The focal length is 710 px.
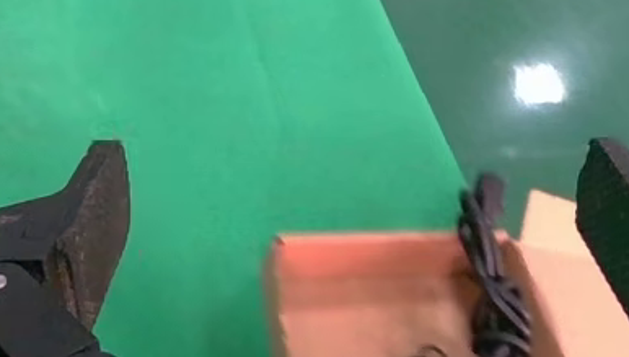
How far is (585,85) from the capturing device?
1.886 meters

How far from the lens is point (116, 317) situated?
1.465 feet

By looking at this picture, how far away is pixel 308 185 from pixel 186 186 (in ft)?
0.306

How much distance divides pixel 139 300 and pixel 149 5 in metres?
0.287

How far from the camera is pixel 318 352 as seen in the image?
1.531 feet

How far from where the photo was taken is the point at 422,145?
1.991 ft

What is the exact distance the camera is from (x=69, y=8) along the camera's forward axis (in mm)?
597

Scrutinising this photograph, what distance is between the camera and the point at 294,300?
1.588 ft

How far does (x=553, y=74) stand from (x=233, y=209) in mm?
1563

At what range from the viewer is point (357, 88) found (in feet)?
2.065

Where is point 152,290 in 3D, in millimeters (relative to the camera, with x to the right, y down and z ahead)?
(-105, 72, 464)

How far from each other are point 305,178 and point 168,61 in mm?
156

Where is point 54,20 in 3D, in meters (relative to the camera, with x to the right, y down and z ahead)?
(-0.217, -0.132, 0.584)

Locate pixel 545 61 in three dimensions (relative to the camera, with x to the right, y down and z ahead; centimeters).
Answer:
(62.4, -31.9, 191.0)

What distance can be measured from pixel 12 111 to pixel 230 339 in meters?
0.236

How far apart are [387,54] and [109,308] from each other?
0.352m

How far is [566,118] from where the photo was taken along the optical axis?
5.857 ft

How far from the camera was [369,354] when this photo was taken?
0.475 metres
